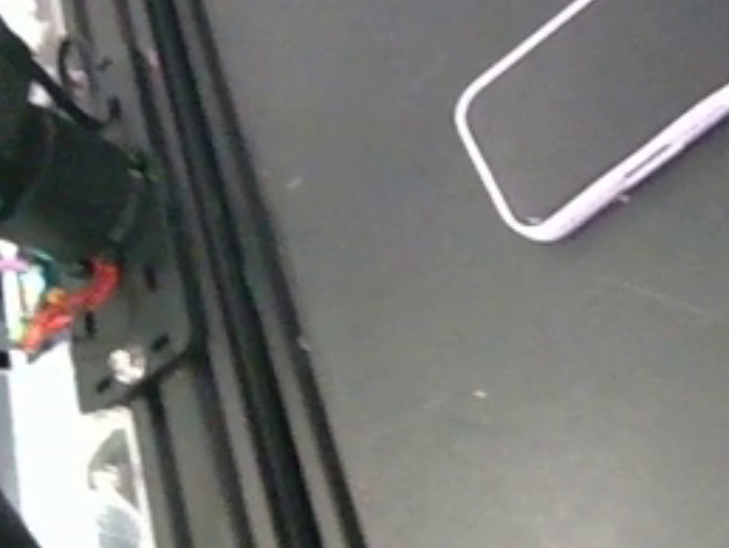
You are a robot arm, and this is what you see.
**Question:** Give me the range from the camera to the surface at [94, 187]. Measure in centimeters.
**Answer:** Roughly 50 centimeters.

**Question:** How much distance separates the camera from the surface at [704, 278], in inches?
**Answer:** The depth is 14 inches.

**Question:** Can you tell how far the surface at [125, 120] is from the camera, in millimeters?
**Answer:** It's about 569 millimeters away.

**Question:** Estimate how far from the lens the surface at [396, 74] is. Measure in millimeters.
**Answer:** 475 millimeters.

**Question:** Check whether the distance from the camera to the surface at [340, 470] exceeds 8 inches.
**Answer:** yes

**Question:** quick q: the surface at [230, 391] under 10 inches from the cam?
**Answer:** no

